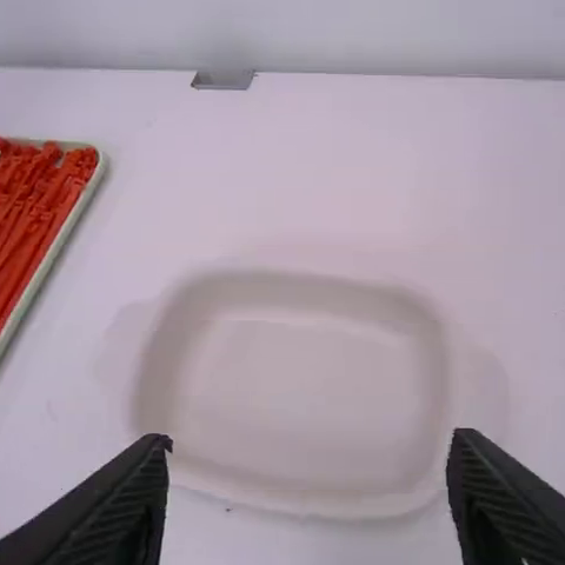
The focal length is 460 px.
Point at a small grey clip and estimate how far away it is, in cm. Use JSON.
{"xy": [206, 79], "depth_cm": 49.7}
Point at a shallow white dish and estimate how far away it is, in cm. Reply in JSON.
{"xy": [296, 387], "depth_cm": 30.1}
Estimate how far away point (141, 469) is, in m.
0.083
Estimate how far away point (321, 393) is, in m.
0.298
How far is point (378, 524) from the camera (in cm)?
25.6
